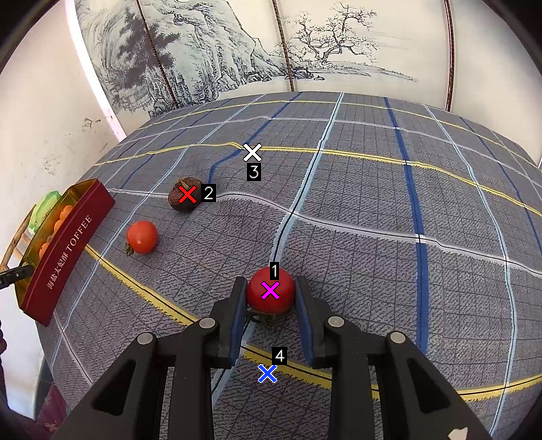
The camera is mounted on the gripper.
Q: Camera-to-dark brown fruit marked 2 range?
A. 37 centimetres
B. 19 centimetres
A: B.
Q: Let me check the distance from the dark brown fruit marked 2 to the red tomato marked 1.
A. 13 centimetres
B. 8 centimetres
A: A.
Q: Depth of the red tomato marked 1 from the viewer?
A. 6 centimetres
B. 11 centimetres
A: B.
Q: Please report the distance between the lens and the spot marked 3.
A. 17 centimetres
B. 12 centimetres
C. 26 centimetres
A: C.
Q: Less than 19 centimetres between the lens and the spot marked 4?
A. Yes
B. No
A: A.
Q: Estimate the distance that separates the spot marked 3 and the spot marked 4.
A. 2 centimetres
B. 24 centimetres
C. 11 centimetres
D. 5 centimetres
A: B.
